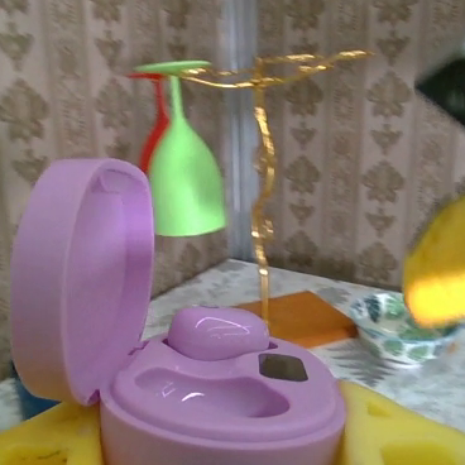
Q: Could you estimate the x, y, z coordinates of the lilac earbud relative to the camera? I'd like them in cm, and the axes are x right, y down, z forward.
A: (-0.2, 1.8, 9.3)
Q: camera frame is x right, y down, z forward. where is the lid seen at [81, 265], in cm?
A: (-2.3, 0.5, 8.6)
